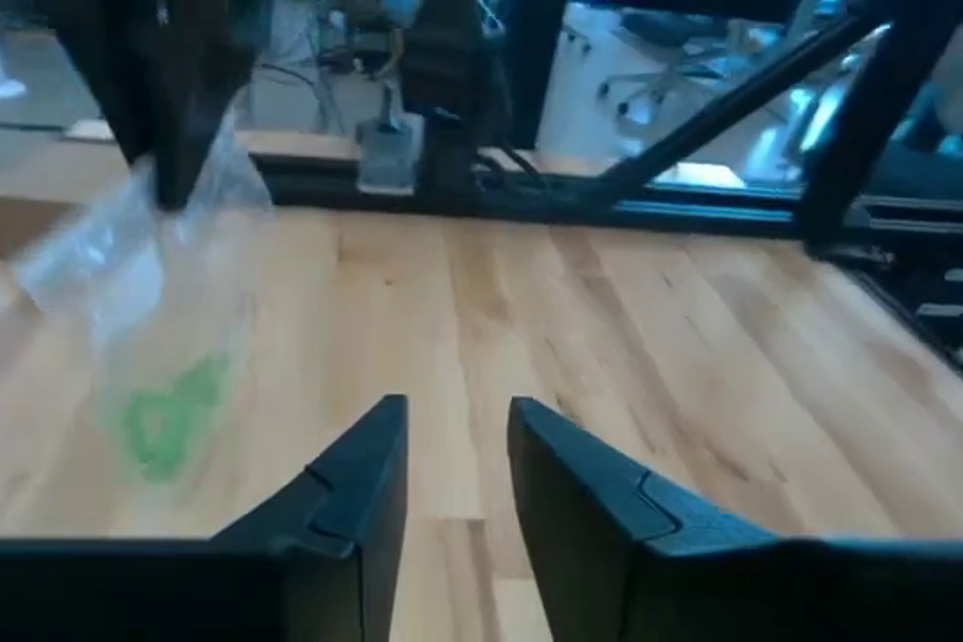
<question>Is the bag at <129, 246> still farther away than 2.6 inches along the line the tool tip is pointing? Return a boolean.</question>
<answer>true</answer>
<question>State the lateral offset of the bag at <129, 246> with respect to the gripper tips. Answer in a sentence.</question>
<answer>For the fingers to line up with the bag at <129, 246>, the hand should shift 11.5 centimeters left.</answer>
